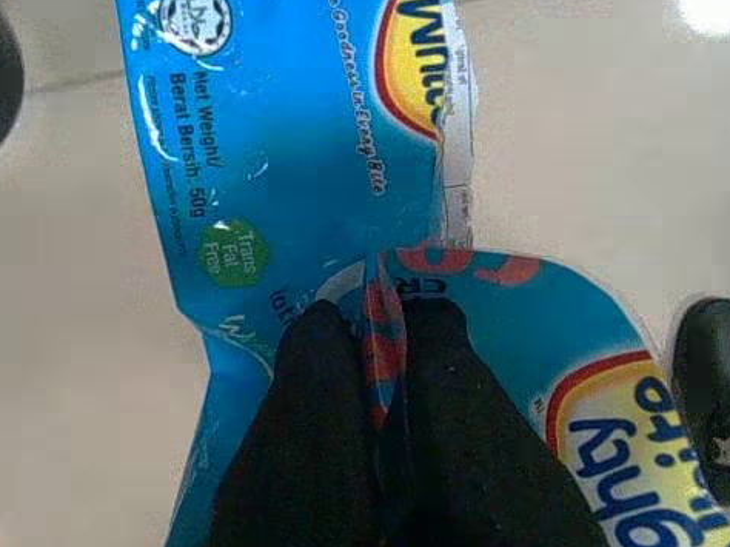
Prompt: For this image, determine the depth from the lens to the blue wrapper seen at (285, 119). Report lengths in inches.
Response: 4.3 in.

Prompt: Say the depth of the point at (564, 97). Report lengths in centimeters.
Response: 59.4 cm.

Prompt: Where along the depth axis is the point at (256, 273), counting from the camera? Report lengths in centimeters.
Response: 11.1 cm.

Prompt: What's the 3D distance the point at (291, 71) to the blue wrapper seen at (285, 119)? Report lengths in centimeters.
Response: 0.8 cm.

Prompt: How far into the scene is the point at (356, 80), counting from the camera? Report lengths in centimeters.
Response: 10.8 cm.

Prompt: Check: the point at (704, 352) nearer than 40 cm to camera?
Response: No.

